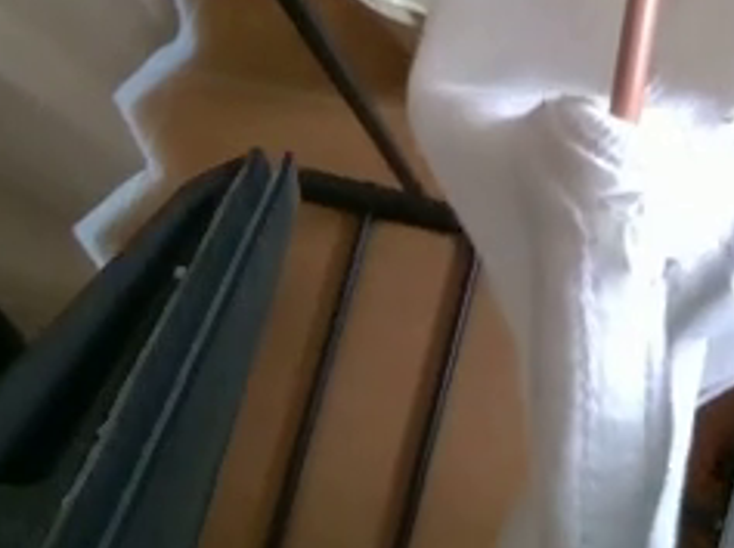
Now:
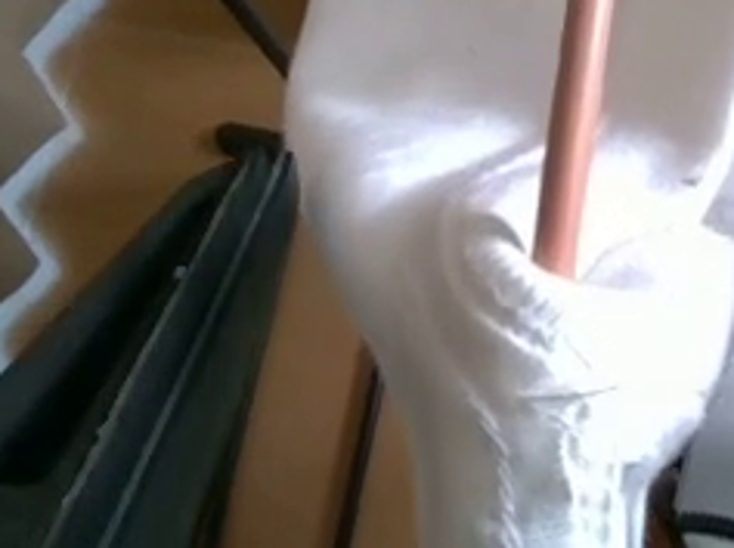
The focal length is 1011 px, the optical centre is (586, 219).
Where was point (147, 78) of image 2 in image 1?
[228, 124]
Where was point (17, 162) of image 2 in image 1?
[98, 197]
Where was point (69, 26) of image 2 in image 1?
[159, 73]
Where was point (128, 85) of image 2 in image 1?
[210, 130]
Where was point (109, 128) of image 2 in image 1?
[191, 170]
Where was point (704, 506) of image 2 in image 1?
out of view
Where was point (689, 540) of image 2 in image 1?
out of view
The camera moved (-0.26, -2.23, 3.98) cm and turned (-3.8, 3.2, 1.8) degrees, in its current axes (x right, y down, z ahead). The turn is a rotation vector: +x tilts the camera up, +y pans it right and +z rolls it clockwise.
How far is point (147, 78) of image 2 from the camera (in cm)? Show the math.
Same point in image 1: (228, 124)
Lens distortion: small
Corrected for the turn = (228, 124) rotated by (3.8, -3.2, -1.8) degrees = (156, 66)
Disparity in y = 66 - 78 = -12 px
Pixels from centre = 66 - 219 = -153 px
Depth = (focal length * move down - pixels from centre * move ahead) / disparity = (1011 * (-2.23) - (-153) * 3.98) / (-12) = (-2254.53 - (-608.94)) / (-12) = -1645.59 / (-12) = 137.1 cm
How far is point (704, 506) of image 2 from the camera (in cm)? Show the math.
Same point in image 1: out of view, so can't triangulate
Depth ≈ 108.4 cm
